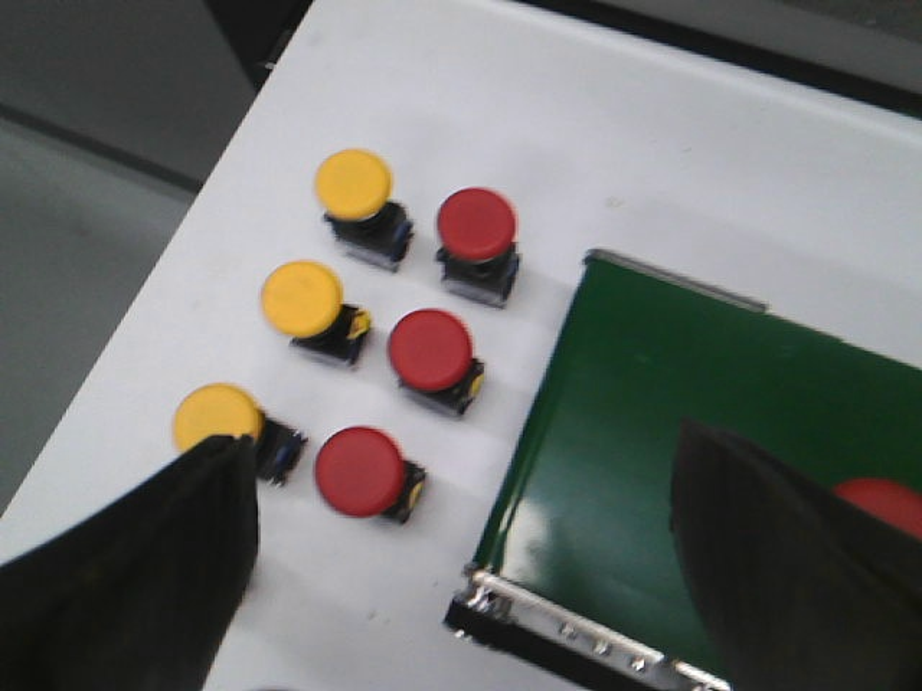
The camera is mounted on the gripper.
**What depth would a depth sensor at the camera report for the red button located at (476, 222)? Roughly is fine. Don't use digits.**
three hundred twenty-seven millimetres

**Give me the depth of the yellow button located at (353, 179). Roughly is fine. Don't use digits.**
three hundred thirty-nine millimetres

**84 millimetres of clearance, enough for the yellow button located at (353, 179)? (Y/N)**
Y

